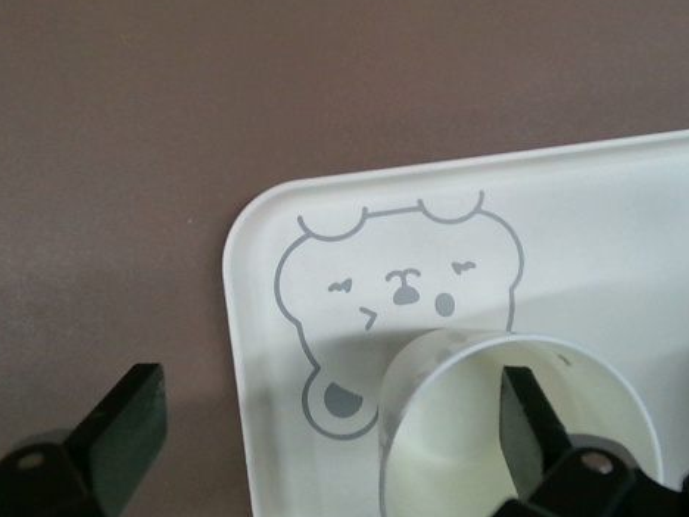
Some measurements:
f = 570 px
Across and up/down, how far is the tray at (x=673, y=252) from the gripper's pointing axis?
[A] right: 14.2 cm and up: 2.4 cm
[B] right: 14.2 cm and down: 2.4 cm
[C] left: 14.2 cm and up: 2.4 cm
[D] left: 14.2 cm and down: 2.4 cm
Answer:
[A]
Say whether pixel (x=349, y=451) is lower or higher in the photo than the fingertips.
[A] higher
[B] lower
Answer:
[B]
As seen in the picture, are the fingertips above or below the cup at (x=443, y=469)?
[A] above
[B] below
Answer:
[A]
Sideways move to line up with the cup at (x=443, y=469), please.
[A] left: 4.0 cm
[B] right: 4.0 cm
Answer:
[B]
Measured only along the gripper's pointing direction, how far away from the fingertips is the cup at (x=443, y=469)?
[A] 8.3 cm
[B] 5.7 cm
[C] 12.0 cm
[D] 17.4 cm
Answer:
[B]
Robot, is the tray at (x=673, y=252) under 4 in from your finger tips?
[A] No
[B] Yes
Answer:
[A]
